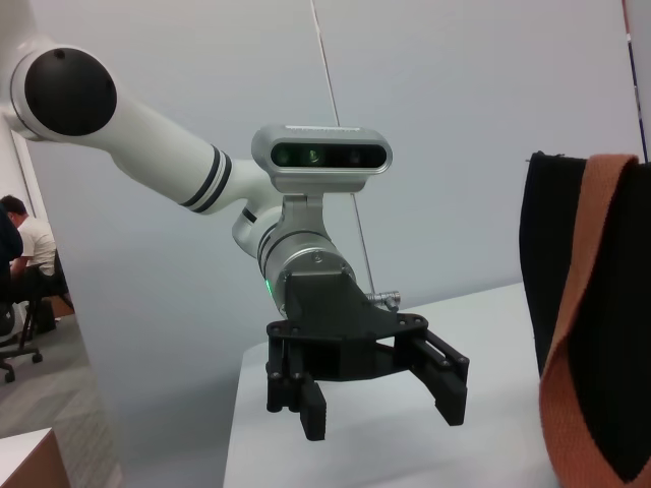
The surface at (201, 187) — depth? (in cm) 52.7 centimeters
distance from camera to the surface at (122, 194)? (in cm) 77.8 centimeters
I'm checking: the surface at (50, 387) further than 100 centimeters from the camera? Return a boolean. True
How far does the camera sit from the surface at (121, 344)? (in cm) 81.6 centimeters
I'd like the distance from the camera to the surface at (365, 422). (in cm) 56.3 centimeters
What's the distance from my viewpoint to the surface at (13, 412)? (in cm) 274.8 centimeters
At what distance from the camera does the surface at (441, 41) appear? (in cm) 77.7 centimeters
